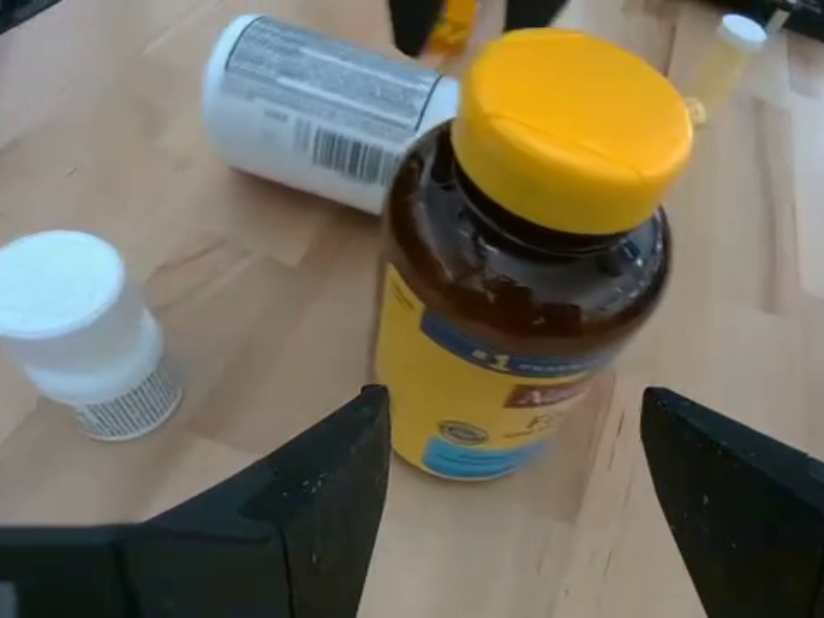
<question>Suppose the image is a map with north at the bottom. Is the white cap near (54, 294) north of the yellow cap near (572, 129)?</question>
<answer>Yes.</answer>
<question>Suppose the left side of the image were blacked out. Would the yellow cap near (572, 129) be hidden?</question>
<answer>No.</answer>
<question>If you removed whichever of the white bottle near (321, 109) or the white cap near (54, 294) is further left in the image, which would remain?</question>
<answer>The white bottle.</answer>
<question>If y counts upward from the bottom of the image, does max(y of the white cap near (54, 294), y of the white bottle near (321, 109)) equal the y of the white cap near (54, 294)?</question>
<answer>No.</answer>
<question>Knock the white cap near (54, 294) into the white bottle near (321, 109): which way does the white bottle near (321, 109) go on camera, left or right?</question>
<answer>Right.</answer>
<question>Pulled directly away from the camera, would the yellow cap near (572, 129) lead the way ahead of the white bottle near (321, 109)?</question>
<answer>No.</answer>
